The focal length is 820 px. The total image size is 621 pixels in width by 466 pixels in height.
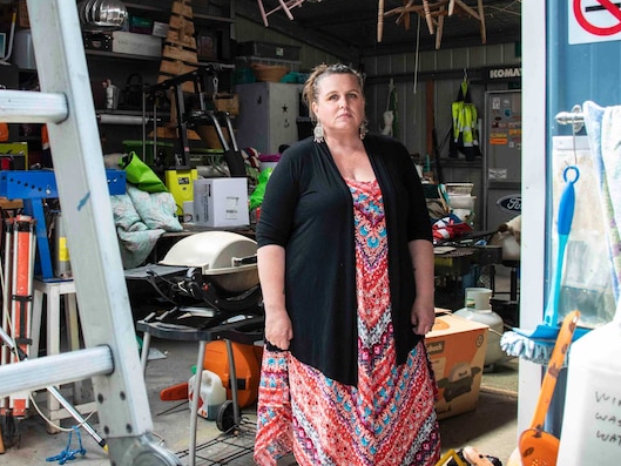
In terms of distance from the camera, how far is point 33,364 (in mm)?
1077

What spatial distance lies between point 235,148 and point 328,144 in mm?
4363

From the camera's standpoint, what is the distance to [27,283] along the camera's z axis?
13.2 ft

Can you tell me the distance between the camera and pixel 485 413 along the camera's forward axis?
4556 mm

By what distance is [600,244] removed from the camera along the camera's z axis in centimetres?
219

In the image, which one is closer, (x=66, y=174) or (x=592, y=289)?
(x=66, y=174)

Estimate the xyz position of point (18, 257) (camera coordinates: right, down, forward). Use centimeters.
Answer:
(-146, 12, 400)

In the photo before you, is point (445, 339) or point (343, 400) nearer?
point (343, 400)

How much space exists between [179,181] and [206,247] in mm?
2607

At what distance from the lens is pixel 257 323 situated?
346cm

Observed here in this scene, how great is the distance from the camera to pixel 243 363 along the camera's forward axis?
4239 millimetres

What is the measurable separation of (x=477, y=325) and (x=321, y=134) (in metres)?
1.88

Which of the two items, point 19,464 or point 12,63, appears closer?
point 19,464

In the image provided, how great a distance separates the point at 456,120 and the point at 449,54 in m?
1.14

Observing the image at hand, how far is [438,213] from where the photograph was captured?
7.33m

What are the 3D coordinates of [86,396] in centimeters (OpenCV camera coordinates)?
(-125, 91, 450)

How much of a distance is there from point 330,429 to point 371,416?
0.14 meters

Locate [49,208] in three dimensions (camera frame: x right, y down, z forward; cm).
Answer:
(-155, -15, 479)

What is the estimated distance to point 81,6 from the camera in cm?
674

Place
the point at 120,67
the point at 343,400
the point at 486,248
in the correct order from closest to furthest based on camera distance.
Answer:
the point at 343,400, the point at 486,248, the point at 120,67

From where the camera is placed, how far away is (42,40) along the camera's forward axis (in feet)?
3.95

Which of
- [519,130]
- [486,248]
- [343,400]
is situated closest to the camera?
[343,400]

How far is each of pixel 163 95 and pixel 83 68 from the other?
21.7 feet
